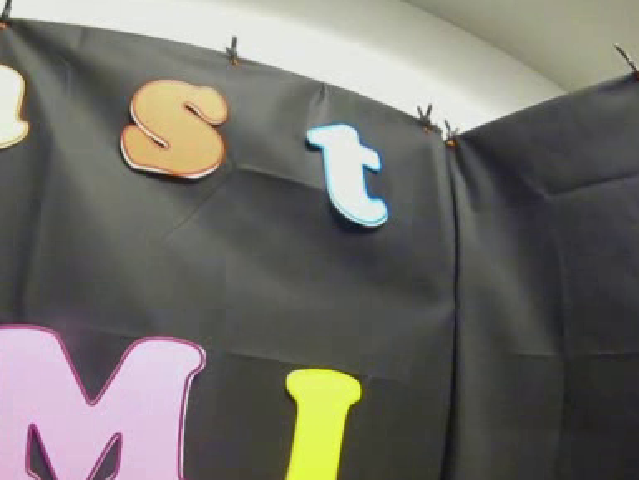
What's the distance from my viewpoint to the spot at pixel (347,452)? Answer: Approx. 91.9 centimetres.
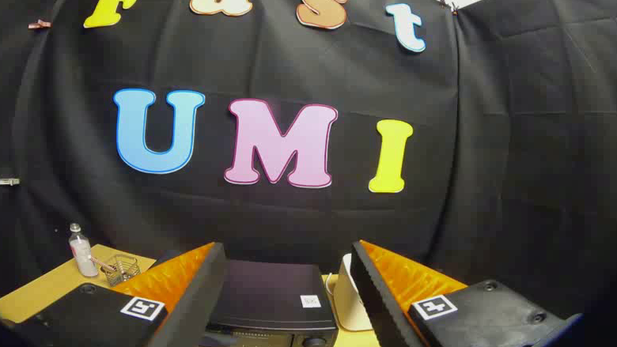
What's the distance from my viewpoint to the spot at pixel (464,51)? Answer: Approx. 95.4 centimetres.
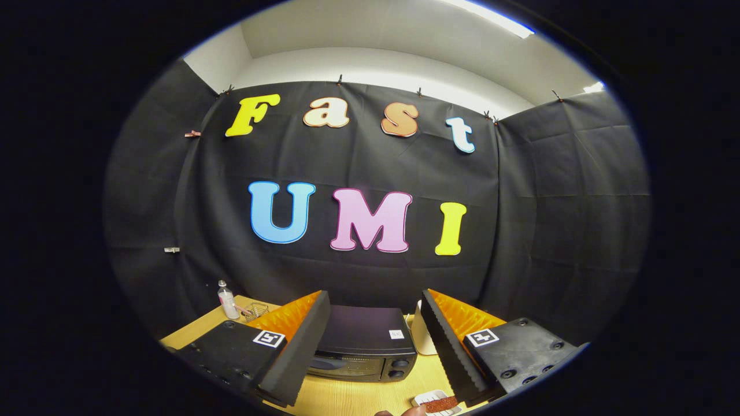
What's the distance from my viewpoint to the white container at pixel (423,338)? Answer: Approx. 43.2 centimetres.
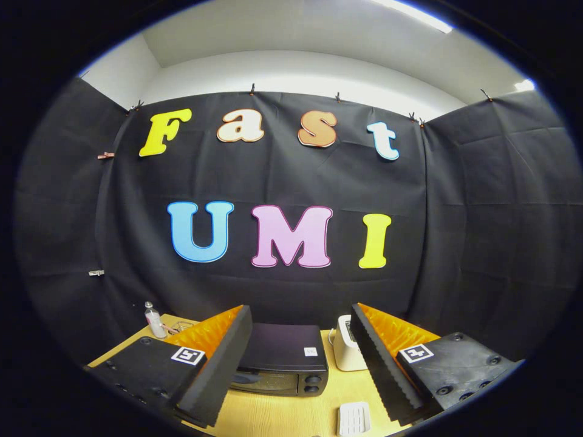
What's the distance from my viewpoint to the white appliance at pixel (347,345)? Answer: Approx. 44.8 centimetres.
